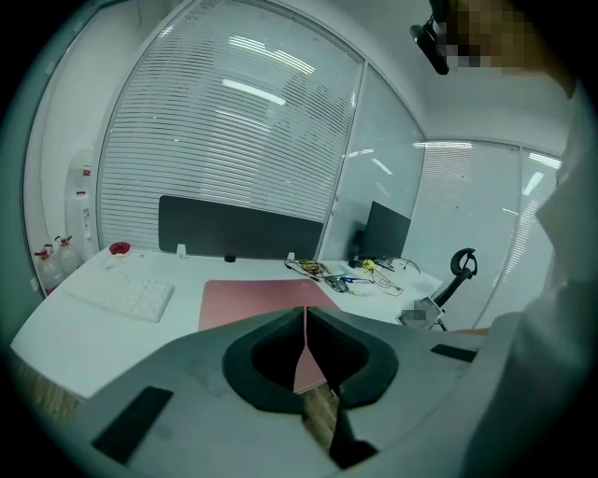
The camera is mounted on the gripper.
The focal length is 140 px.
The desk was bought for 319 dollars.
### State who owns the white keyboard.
The photo doesn't show who owns the keyboard, so I can't tell.

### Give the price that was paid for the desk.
319 dollars

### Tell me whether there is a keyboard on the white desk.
Yes, a white keyboard is on the left side of the desk.

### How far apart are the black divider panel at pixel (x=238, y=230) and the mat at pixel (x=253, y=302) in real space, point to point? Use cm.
33.2 cm.

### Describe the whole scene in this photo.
A fisheye view shows an office with a white desk in front of glass partitions with blinds. A white keyboard, a pink mat and a tangle of cables and small items are on the desk, with a dark panel behind them. Gripper jaws fill the lower middle of the view, and part of a person is at the right edge.

